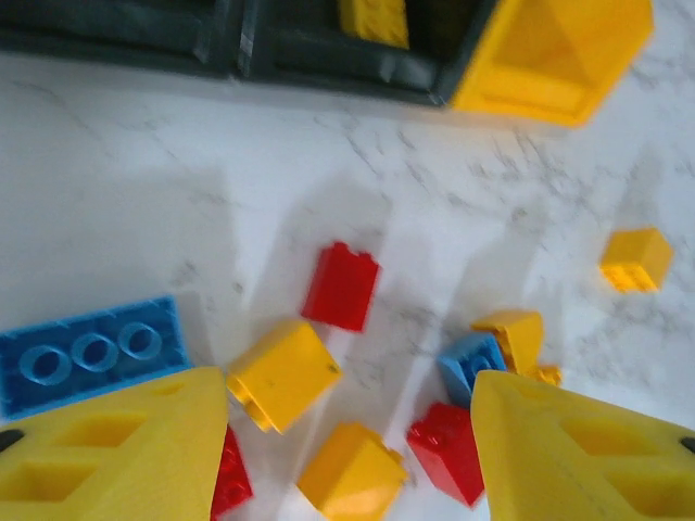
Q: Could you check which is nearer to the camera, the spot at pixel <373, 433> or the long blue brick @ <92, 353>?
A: The long blue brick @ <92, 353> is the nearer one.
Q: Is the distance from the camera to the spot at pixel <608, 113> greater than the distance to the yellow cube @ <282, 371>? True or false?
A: true
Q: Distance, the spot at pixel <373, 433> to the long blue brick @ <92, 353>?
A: About 13.0 cm.
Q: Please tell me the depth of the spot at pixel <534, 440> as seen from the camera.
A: Roughly 6.4 cm from the viewpoint.
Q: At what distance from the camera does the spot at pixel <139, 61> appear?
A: 17.0 cm, roughly.
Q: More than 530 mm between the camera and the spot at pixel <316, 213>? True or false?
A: false
